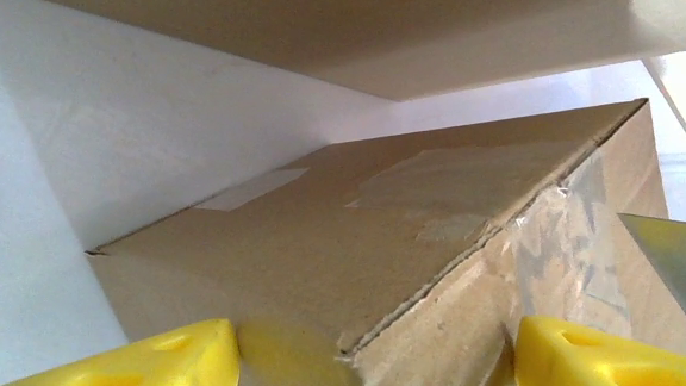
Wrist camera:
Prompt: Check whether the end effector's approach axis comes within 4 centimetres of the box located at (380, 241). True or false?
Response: true

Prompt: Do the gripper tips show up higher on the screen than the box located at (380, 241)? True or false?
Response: False.

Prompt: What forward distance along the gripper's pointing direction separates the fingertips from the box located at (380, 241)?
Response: Still 1.1 centimetres.

